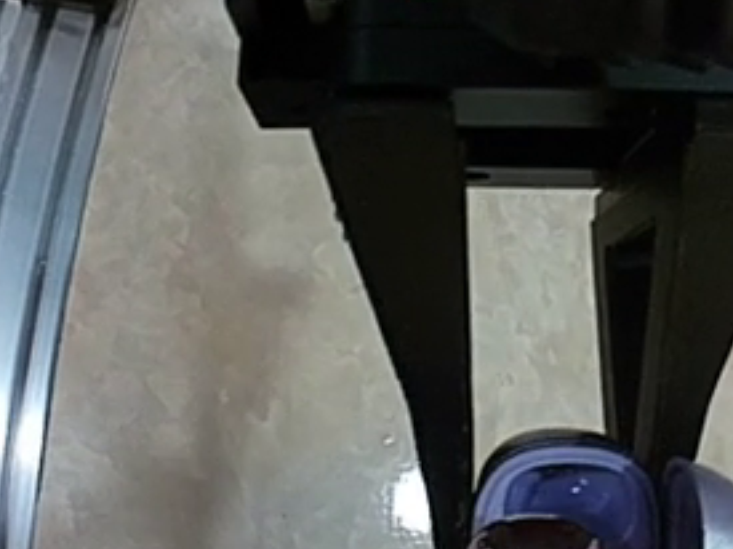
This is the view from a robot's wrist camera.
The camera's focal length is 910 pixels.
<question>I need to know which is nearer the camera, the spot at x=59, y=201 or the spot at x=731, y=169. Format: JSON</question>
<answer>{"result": "spot at x=731, y=169"}</answer>
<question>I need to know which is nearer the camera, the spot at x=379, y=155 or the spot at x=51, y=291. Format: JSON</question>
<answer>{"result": "spot at x=379, y=155"}</answer>
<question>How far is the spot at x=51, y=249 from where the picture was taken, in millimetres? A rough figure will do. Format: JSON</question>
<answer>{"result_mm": 430}</answer>
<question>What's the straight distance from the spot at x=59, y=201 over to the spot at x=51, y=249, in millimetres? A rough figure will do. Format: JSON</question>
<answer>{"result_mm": 24}</answer>
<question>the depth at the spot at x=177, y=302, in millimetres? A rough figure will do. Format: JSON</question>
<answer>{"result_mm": 434}</answer>
